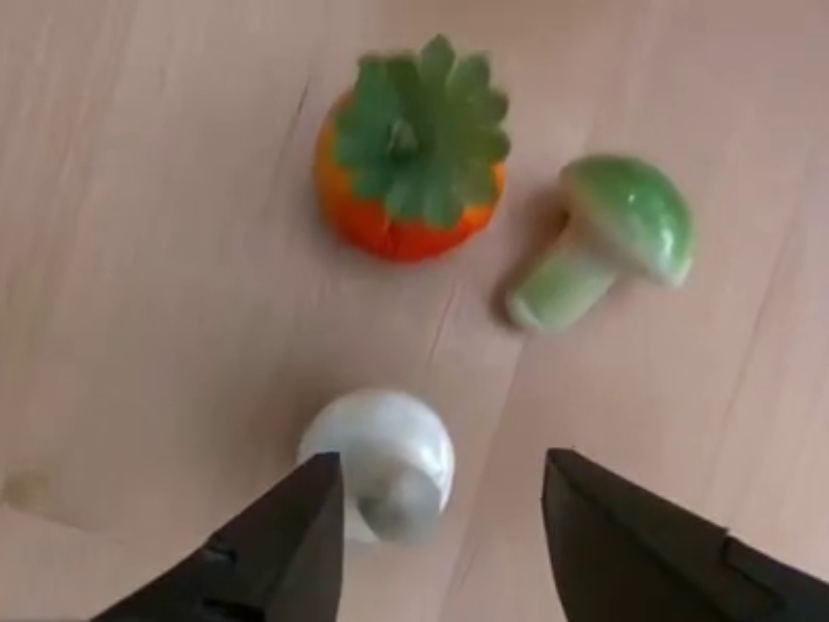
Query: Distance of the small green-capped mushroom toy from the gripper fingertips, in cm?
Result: around 5.6 cm
